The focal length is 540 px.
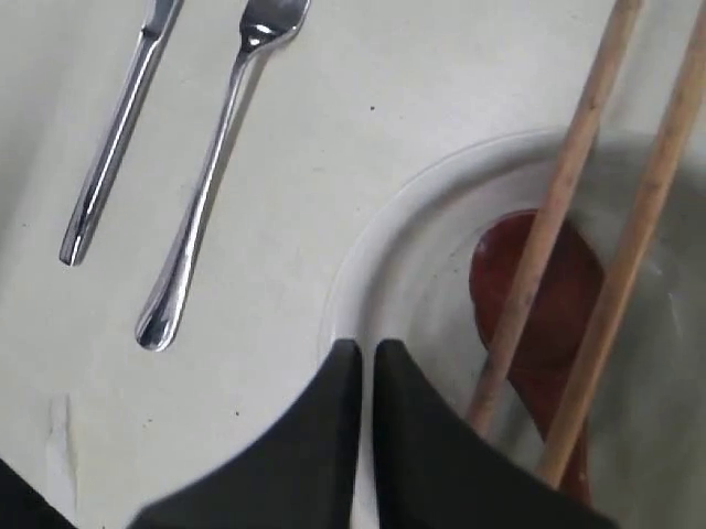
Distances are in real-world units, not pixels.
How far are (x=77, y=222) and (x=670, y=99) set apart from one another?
0.811 ft

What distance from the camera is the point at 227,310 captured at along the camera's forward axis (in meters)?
0.23

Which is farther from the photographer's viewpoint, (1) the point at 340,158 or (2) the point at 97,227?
(2) the point at 97,227

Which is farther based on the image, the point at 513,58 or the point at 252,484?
the point at 513,58

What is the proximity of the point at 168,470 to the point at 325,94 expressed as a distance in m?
0.18

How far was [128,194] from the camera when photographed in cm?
24.9

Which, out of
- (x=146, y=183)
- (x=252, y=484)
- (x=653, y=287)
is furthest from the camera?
(x=146, y=183)

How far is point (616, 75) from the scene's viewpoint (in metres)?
0.18

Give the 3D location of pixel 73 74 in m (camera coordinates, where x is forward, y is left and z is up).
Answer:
(0.257, 0.130, 0.079)

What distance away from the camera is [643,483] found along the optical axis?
0.552 ft

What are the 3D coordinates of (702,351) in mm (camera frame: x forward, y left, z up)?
(166, -106, -32)

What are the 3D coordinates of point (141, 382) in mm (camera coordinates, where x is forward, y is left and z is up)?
(252, 97, -64)

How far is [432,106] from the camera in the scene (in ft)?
0.66

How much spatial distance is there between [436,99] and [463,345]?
8.9cm

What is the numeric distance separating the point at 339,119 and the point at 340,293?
3.24 inches

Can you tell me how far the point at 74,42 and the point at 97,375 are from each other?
0.16 metres

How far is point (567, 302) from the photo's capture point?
0.537 ft

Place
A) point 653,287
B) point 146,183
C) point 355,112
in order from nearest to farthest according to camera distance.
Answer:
point 653,287 → point 355,112 → point 146,183

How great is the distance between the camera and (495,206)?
0.17m

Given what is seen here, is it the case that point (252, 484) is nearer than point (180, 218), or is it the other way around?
point (252, 484)

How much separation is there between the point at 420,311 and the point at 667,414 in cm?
8.2

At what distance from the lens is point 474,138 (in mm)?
195

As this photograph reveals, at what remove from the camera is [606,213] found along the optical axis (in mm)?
173
